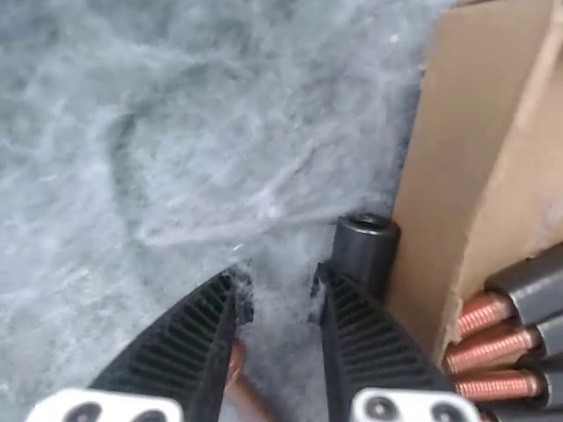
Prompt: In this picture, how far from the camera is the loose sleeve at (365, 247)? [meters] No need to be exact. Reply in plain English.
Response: The loose sleeve at (365, 247) is at a depth of 0.12 m.

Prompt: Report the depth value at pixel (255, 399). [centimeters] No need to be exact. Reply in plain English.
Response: The distance between the lens and pixel (255, 399) is 14 cm.

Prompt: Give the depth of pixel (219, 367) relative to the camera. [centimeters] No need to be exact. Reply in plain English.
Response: Pixel (219, 367) is at a depth of 10 cm.

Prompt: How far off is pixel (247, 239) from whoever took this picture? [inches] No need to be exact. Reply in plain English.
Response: The camera is separated from pixel (247, 239) by 5 in.

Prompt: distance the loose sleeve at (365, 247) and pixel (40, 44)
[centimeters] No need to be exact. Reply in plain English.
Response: The distance separating the loose sleeve at (365, 247) and pixel (40, 44) is roughly 10 cm.

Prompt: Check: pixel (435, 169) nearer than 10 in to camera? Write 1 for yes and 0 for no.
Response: 1

